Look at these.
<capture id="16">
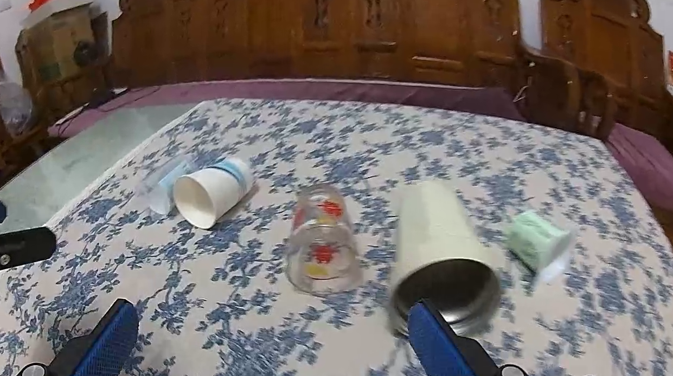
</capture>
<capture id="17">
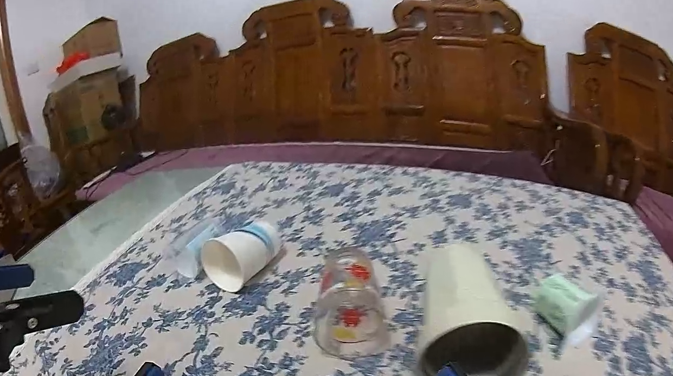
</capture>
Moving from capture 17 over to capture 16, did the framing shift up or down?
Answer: down
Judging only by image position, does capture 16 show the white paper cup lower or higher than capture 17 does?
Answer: higher
